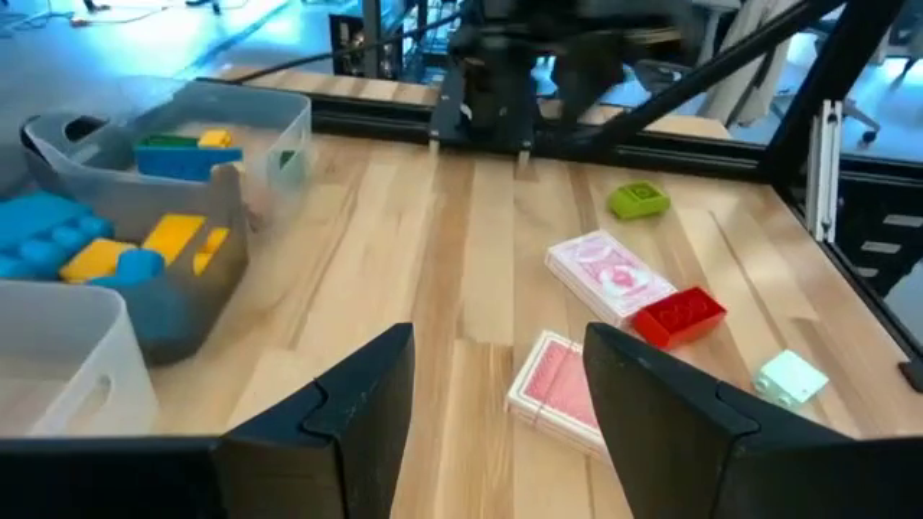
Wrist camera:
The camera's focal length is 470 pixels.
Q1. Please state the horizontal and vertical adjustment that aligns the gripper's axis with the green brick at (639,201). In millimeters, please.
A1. Right 169 millimetres, down 48 millimetres.

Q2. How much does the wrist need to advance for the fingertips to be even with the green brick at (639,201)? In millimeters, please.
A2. 379 millimetres.

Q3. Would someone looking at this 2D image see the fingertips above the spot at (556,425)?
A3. Yes.

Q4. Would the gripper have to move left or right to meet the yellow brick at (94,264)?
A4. Left.

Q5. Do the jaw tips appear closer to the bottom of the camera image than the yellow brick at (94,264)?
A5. Yes.

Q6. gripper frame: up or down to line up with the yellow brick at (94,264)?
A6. Down.

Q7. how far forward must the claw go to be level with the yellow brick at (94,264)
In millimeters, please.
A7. 203 millimetres.

